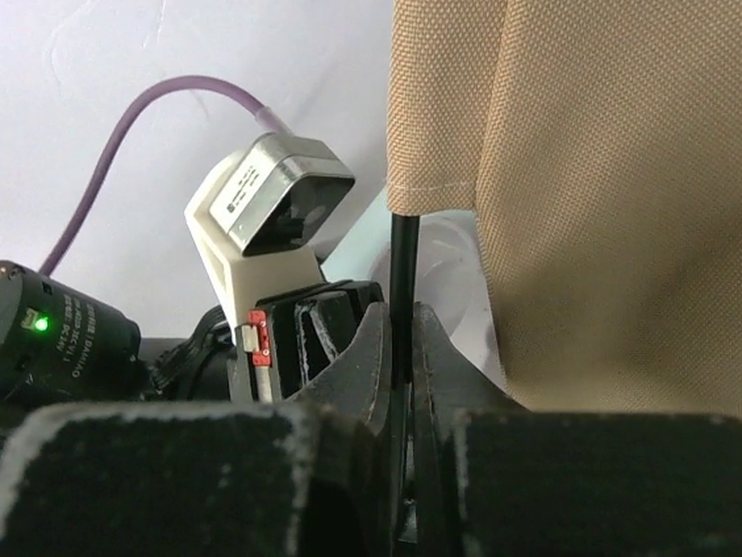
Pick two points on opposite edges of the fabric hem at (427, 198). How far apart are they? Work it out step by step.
Actual size: about 1.9 cm
Edge pixels: (388, 198), (472, 198)
Apparent size = 472 - 388 = 84 px
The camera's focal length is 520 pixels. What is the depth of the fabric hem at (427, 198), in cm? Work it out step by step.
Depth = focal length * actual size / apparent size = 520 * 1.9 / 84 = 11.8 cm
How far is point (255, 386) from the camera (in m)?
0.18
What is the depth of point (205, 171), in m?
0.58
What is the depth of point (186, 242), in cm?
62.5
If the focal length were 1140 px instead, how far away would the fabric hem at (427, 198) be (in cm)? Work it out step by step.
Depth = focal length * actual size / apparent size = 1140 * 1.9 / 84 = 25.8 cm
